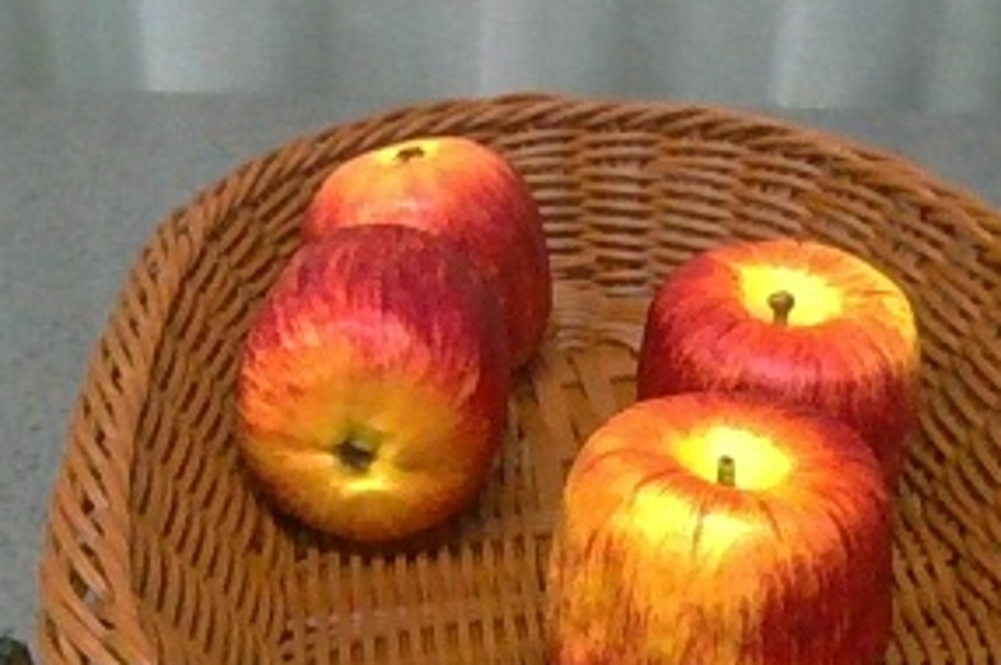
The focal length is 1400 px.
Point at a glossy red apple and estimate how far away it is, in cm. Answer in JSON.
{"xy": [446, 187], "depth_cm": 36.9}
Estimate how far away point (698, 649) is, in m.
0.246
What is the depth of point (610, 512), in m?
0.255
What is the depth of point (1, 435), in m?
0.399
